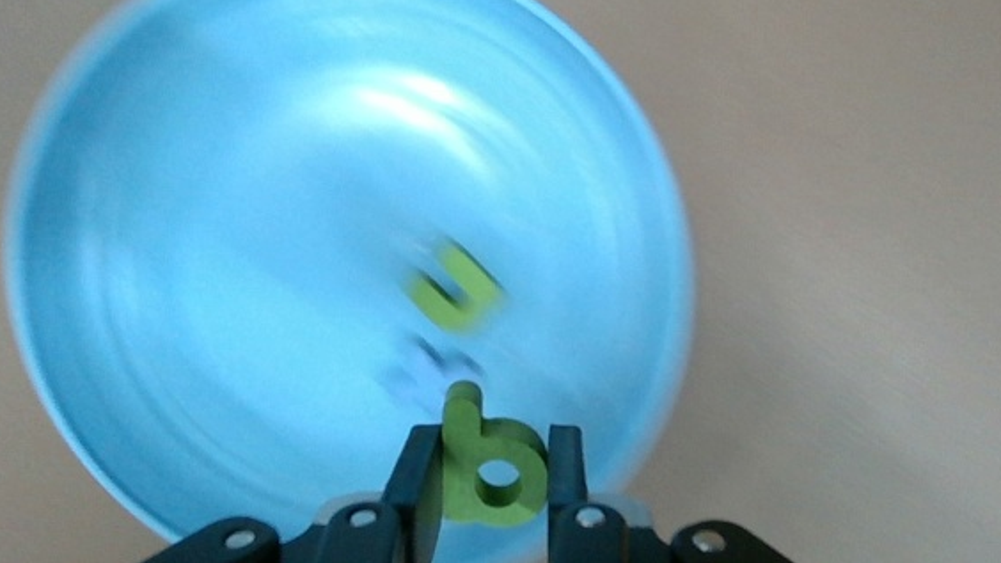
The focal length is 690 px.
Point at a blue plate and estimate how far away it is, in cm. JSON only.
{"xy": [268, 148], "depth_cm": 21.3}
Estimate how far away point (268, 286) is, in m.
0.22
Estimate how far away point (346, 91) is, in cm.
21.0
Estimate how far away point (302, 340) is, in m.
0.22
